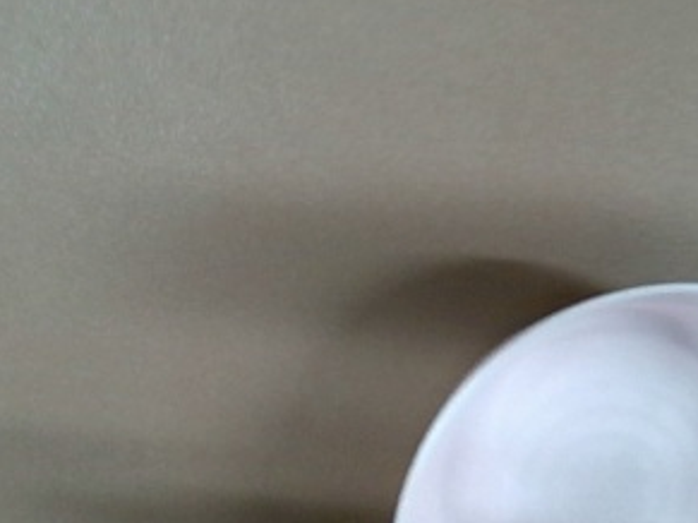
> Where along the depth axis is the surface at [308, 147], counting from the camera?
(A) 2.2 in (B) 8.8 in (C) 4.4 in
B
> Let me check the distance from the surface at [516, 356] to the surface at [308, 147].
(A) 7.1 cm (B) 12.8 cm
A
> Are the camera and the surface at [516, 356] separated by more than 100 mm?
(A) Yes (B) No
A
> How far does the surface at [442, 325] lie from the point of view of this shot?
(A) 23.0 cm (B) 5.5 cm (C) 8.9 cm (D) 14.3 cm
A
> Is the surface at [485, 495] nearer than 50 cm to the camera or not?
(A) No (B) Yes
B
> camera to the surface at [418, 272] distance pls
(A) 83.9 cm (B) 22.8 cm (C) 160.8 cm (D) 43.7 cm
B
